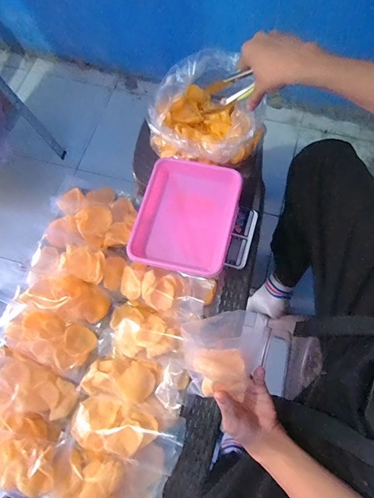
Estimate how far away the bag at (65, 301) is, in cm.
57.2
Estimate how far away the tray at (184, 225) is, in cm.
62.0
